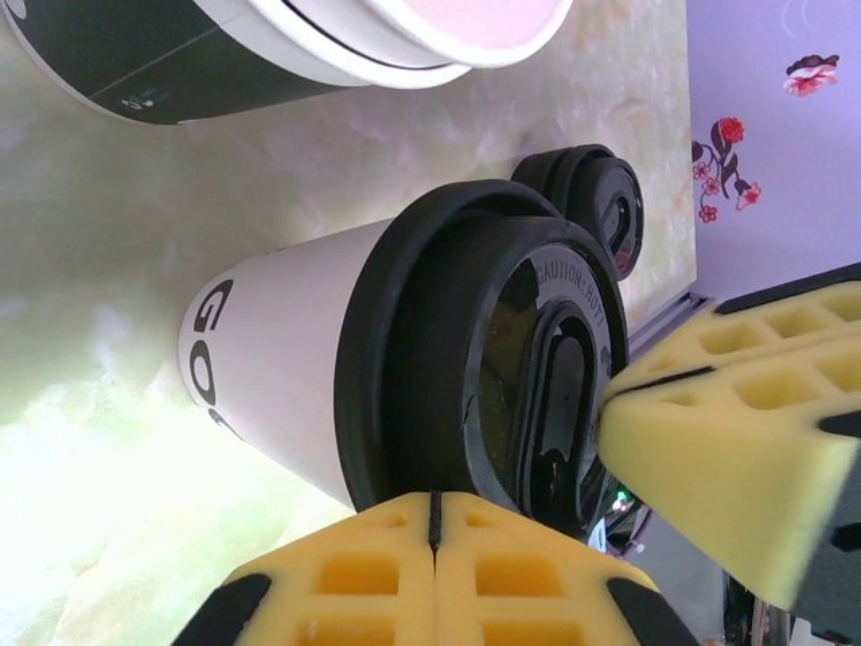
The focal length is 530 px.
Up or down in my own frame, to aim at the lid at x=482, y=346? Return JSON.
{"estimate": "up"}

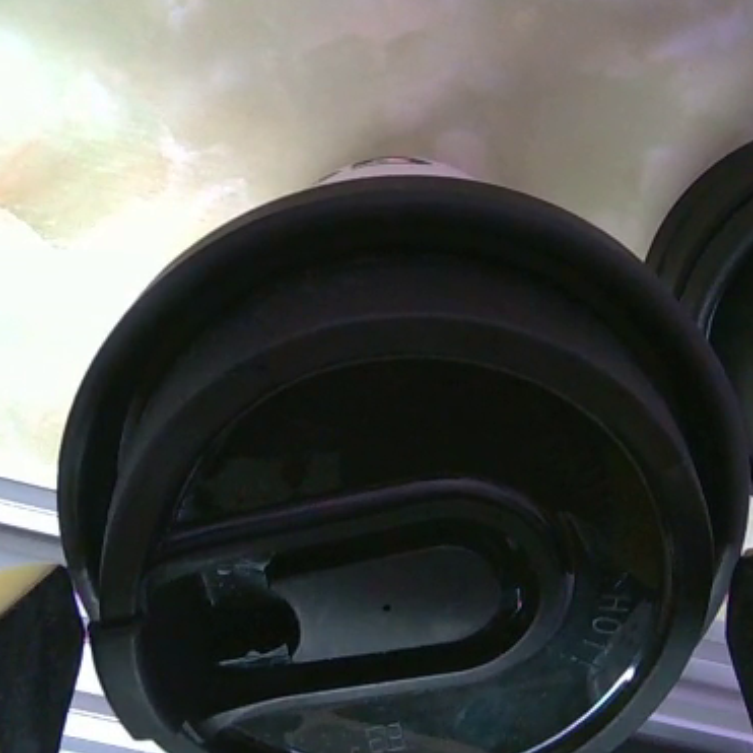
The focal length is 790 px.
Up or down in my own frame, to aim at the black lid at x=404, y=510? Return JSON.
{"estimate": "up"}

